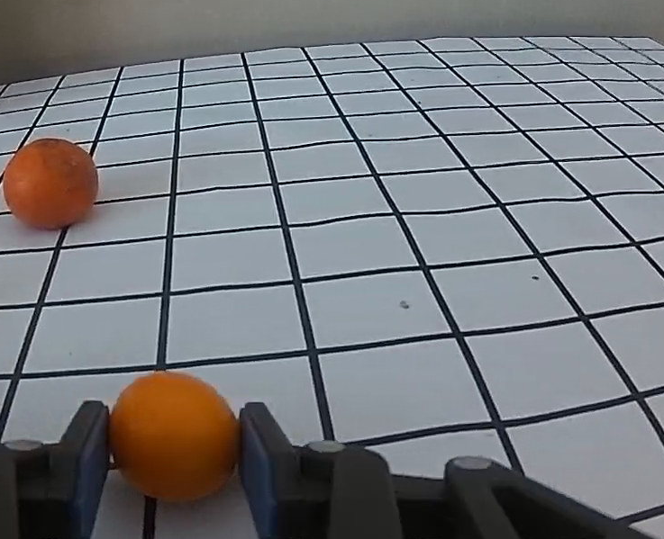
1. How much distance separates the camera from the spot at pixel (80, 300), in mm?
227 millimetres
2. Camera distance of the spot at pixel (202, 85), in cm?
43.1 centimetres
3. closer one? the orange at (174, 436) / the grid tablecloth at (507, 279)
the orange
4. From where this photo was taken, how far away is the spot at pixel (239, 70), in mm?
458 millimetres
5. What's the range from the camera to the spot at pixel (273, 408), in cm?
18.5 centimetres
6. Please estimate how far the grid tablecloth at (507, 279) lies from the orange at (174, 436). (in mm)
147 millimetres
